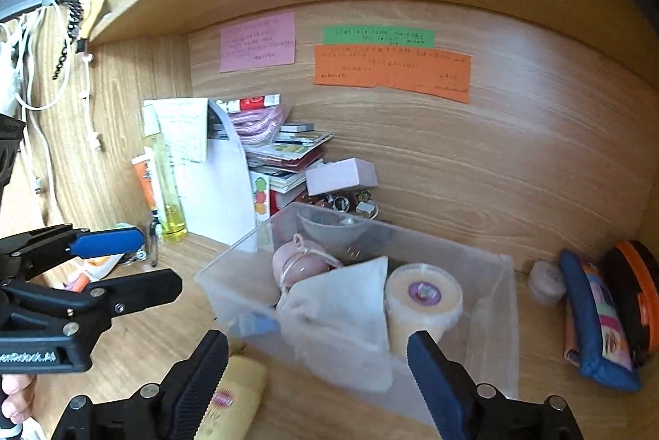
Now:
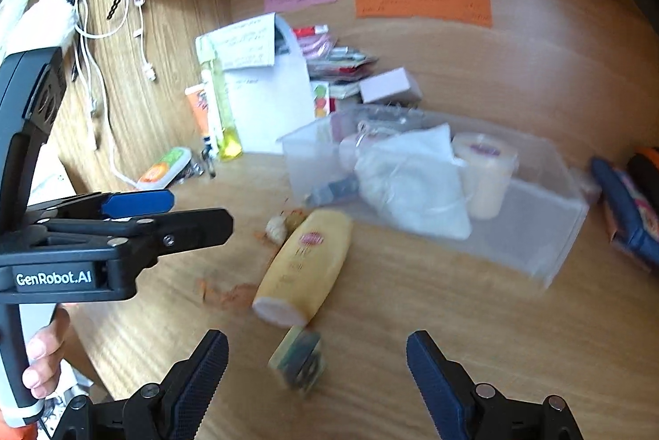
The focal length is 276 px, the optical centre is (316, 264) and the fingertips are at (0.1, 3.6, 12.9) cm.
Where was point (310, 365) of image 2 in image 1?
out of view
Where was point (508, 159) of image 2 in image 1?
[447, 313]
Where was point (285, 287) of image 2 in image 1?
out of view
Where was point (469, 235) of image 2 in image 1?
[389, 388]
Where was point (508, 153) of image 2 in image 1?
[447, 304]
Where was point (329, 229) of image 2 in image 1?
[240, 388]
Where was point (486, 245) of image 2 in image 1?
[404, 400]
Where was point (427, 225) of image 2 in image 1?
[344, 379]
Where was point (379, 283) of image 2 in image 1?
out of view
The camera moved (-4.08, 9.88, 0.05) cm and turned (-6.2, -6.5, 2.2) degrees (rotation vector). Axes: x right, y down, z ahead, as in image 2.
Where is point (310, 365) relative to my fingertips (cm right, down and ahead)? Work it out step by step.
Same point in image 1: out of view, so can't triangulate
Depth by eye: about 13.0 cm
Right of the camera: about -0.3 cm
Down from the camera: about 5.0 cm
Offset = (right, down, depth) - fingertips = (-0.3, 5.0, 13.0) - (0.1, 3.6, 12.9) = (-0.4, 1.4, 0.1) cm
Between the fingers? maybe
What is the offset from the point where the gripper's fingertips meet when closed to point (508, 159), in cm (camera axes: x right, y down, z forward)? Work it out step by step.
Same point in image 1: (447, 313)
Lens distortion: too large to triangulate
Depth by eye: about 17.6 cm
Right of the camera: about 16.1 cm
Down from the camera: about -8.7 cm
Offset = (right, down, depth) - fingertips = (16.1, -8.7, 17.6) - (0.1, 3.6, 12.9) = (16.0, -12.3, 4.7) cm
Between the fingers? no
